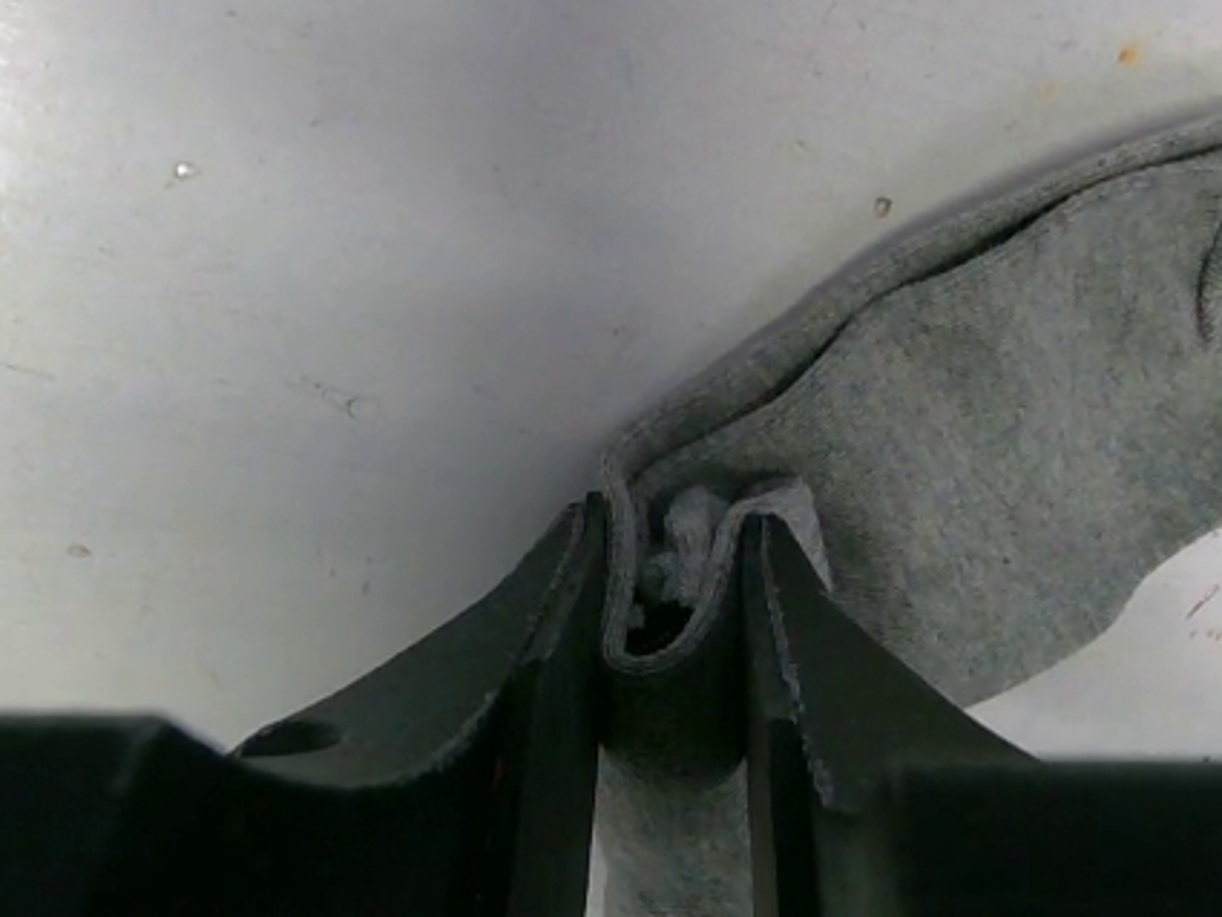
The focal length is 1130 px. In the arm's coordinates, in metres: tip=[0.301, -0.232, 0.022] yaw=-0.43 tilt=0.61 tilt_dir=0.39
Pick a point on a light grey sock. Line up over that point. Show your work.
Light grey sock: pixel (1065, 378)
Where the gripper would land: (649, 494)
Offset right in the image ≈ 0.070 m
Offset up in the image ≈ 0.007 m
Image right, in the arm's axes = (cos(yaw), sin(yaw)) = (cos(-0.43), sin(-0.43)) = (0.909, -0.417)
Image up, in the arm's axes = (-sin(yaw), cos(yaw)) = (0.417, 0.909)
Move = offset right × image right + offset up × image up = 0.070 × (0.909, -0.417) + 0.007 × (0.417, 0.909) = (0.067, -0.023) m
Target = tip + move = (0.301, -0.232) + (0.067, -0.023) = (0.368, -0.255) m
Distance to move = √(0.067² + (-0.023)²) = 0.071 m
Lined up already (within 0.02 m)? 0.071 ≥ 0.02, so no
